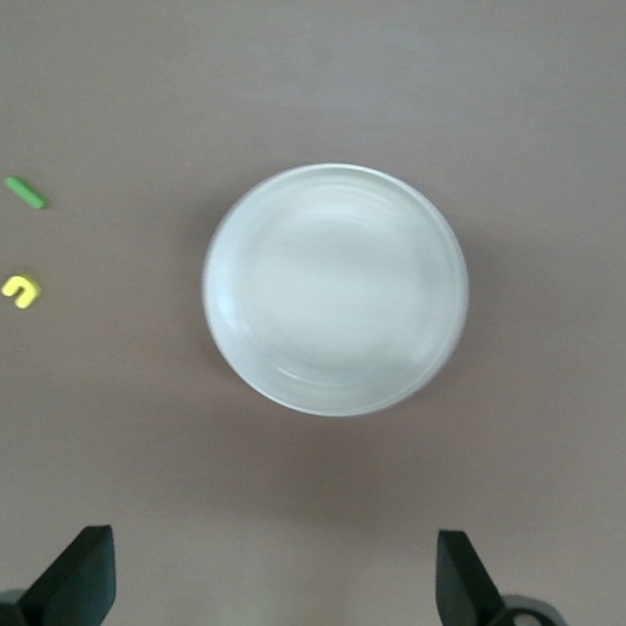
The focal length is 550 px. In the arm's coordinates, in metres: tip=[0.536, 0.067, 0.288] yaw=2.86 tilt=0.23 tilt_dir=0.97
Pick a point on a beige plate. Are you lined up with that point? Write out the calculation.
Beige plate: pixel (336, 289)
Spot straight below the gripper: (325, 298)
Error right in the image ≈ 0.008 m
Error up in the image ≈ 0.007 m
Image right, in the arm's axes = (cos(yaw), sin(yaw)) = (cos(2.86), sin(2.86)) = (-0.961, 0.278)
Image up, in the arm's axes = (-sin(yaw), cos(yaw)) = (-0.278, -0.961)
Move = error right * image right + error up * image up = 0.008 * (-0.961, 0.278) + 0.007 * (-0.278, -0.961) = (-0.010, -0.005) m
New position = tip + move = (0.536, 0.067) + (-0.010, -0.005) = (0.526, 0.062) m
Length of the move = sqrt((-0.010)^2 + (-0.005)^2) = 0.011 m
Lined up (within 0.02 m)? 0.011 < 0.02, so yes
